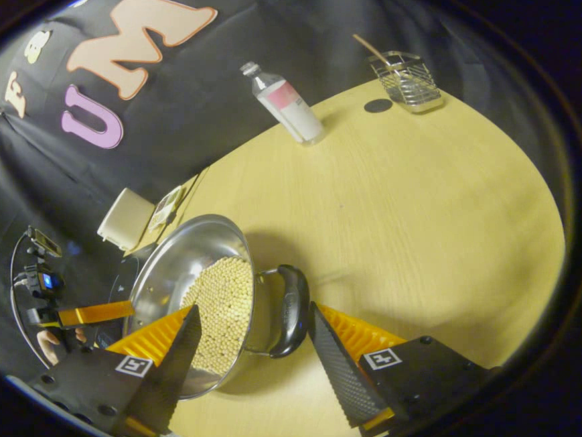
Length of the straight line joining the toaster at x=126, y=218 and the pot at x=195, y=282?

The toaster at x=126, y=218 and the pot at x=195, y=282 sit about 555 millimeters from each other.

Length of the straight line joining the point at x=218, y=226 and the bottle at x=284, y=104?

The point at x=218, y=226 and the bottle at x=284, y=104 sit about 234 millimeters from each other.

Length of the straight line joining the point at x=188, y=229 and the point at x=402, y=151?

The point at x=188, y=229 and the point at x=402, y=151 sit about 315 millimeters from each other.

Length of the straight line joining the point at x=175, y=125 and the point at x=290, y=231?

The point at x=175, y=125 and the point at x=290, y=231 sit about 496 millimeters from each other.

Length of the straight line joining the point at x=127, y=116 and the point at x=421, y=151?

The point at x=127, y=116 and the point at x=421, y=151 sit about 708 millimeters from each other.

